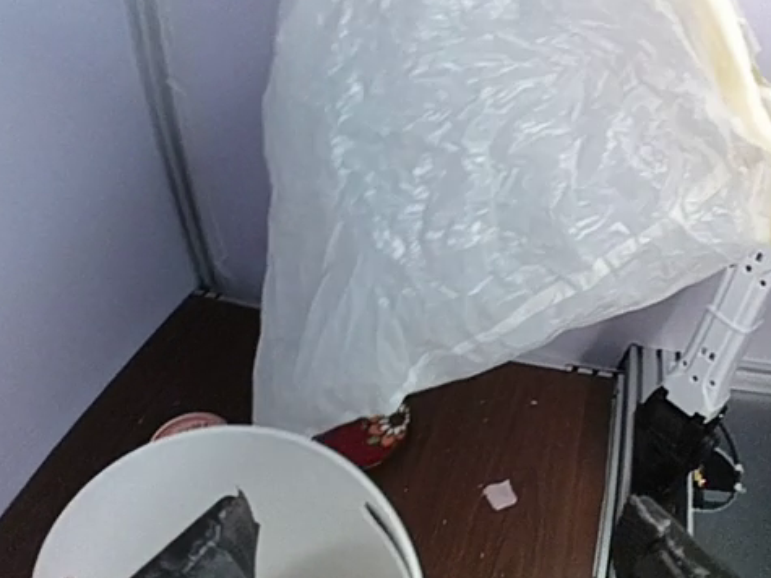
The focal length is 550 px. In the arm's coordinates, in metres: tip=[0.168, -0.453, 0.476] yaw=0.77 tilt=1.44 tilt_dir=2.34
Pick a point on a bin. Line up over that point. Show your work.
Bin: at (302, 492)
Spot straight below the gripper: below the picture
Error right in the picture ≈ -0.088 m
Error up in the picture ≈ 0.134 m
Picture right, in the arm's axes = (cos(yaw), sin(yaw)) = (cos(0.77), sin(0.77)) = (0.718, 0.696)
Picture up, in the arm's axes = (-sin(yaw), cos(yaw)) = (-0.696, 0.718)
Move = error right · picture right + error up · picture up = -0.088 · (0.718, 0.696) + 0.134 · (-0.696, 0.718) = (-0.156, 0.035) m
Goal = tip + move = (0.168, -0.453) + (-0.156, 0.035) = (0.012, -0.418) m
Distance to move = √((-0.156)² + 0.035²) = 0.160 m
Lined up to begin with (within 0.02 m)? 0.160 ≥ 0.02, so no
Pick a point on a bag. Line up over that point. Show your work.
Bag: at (497, 117)
Spot straight below the gripper: below the picture
Error right in the picture ≈ 0.031 m
Error up in the picture ≈ 0.213 m
Picture right, in the arm's axes = (cos(yaw), sin(yaw)) = (cos(0.77), sin(0.77)) = (0.718, 0.696)
Picture up, in the arm's axes = (-sin(yaw), cos(yaw)) = (-0.696, 0.718)
Move = error right · picture right + error up · picture up = 0.031 · (0.718, 0.696) + 0.213 · (-0.696, 0.718) = (-0.126, 0.175) m
Goal = tip + move = (0.168, -0.453) + (-0.126, 0.175) = (0.042, -0.278) m
Distance to move = √((-0.126)² + 0.175²) = 0.216 m
Lined up to begin with (within 0.02 m)? 0.216 ≥ 0.02, so no
